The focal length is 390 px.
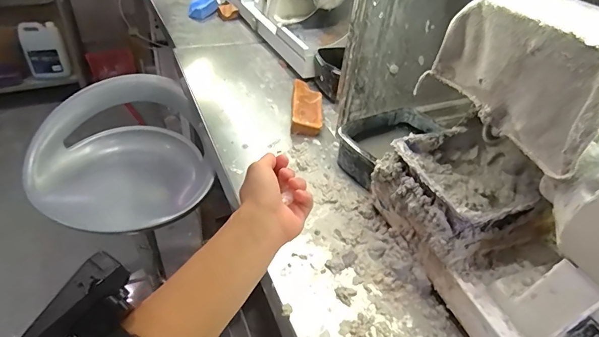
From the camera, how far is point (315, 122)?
0.738 metres

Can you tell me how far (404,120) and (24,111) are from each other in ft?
6.629

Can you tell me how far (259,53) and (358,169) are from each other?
0.534 m

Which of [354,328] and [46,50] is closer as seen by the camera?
[354,328]

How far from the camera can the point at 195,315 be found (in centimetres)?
28.0

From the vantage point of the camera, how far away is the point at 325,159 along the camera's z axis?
69.1 cm

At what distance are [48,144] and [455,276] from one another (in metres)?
0.917

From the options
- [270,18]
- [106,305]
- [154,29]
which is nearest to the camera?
[106,305]

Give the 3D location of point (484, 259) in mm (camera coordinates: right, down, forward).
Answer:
(221, 108, 463)

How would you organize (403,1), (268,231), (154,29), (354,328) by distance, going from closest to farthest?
(268,231)
(354,328)
(403,1)
(154,29)

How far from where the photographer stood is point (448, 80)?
509 mm

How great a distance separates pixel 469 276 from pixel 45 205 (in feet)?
2.727

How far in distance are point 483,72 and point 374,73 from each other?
0.829ft

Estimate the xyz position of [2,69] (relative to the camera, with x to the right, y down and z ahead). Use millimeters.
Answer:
(-1388, -463, 1820)

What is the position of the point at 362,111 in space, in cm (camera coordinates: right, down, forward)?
(12.0, -10.9, 73.9)

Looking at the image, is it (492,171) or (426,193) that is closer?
(426,193)

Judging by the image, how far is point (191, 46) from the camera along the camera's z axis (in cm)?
98.8

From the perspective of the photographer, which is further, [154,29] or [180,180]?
[154,29]

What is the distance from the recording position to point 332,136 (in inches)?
30.06

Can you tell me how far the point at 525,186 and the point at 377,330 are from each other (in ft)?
0.929

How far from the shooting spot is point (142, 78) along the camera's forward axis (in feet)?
3.158

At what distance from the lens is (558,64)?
37.3 centimetres

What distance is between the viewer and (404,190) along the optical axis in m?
0.498
